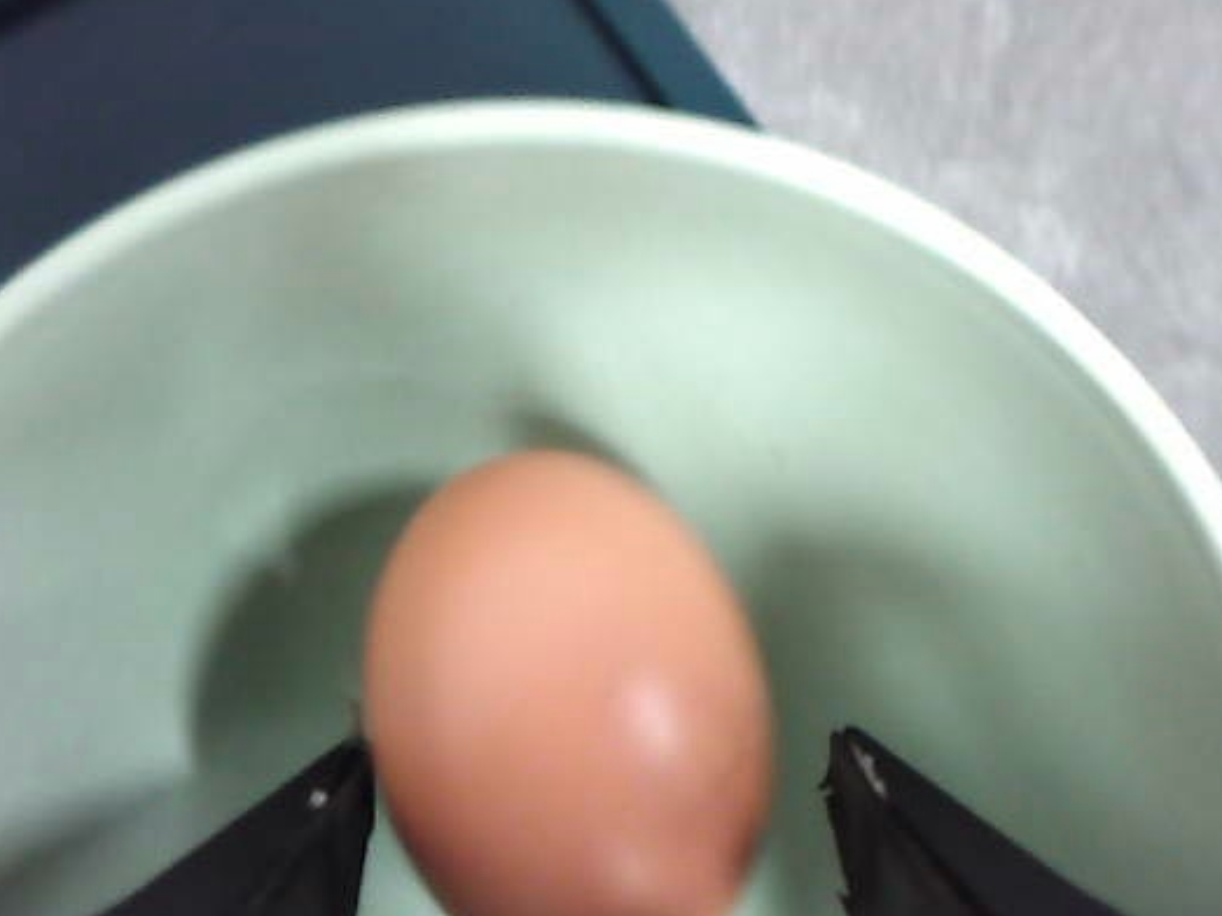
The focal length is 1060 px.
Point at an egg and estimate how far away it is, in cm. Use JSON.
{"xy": [566, 709], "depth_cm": 10.3}
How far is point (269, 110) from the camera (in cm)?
16.0
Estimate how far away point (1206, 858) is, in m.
0.101
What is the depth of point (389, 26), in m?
0.165
